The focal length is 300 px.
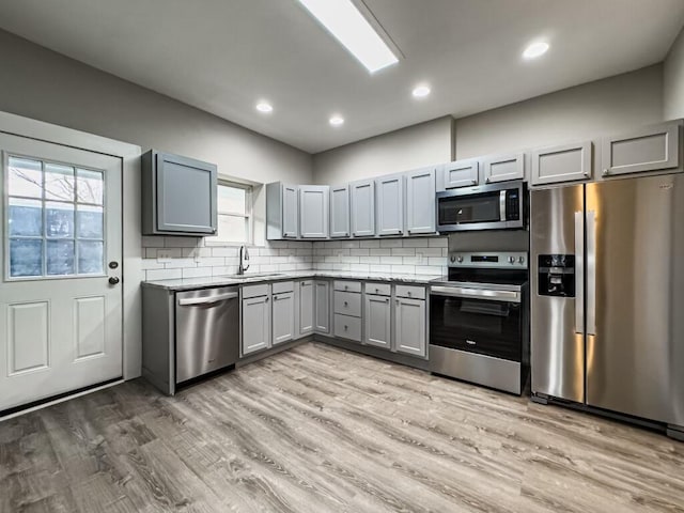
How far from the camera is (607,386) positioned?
2.25 meters

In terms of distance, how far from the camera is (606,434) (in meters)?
2.10

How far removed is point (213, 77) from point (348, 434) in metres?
3.28

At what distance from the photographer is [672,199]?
2.05 meters

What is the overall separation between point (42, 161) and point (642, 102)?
17.1 feet

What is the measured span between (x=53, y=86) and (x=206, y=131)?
1328 mm

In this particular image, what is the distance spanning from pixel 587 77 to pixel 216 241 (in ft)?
14.1

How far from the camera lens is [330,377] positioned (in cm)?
303

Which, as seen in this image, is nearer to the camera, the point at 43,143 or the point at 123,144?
the point at 43,143

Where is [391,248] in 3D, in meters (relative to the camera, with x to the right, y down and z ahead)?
(0.68, -0.11, 4.14)

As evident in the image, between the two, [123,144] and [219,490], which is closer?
[219,490]

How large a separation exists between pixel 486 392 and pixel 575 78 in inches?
121

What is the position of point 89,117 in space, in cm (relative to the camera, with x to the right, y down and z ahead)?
(-226, -125, 271)

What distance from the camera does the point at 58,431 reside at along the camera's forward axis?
210 centimetres

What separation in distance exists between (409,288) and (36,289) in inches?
131

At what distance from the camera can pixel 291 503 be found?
1510 mm

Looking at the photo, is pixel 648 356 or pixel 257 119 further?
pixel 257 119

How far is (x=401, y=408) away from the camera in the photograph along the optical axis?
2430 millimetres

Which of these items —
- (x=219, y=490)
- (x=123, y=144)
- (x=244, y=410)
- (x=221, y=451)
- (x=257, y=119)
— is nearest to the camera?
(x=219, y=490)

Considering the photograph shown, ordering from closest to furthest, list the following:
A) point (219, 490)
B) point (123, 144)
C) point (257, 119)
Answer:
1. point (219, 490)
2. point (123, 144)
3. point (257, 119)

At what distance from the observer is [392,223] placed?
376cm

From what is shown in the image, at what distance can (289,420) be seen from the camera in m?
2.25

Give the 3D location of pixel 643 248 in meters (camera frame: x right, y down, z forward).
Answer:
(2.13, -0.06, 2.13)
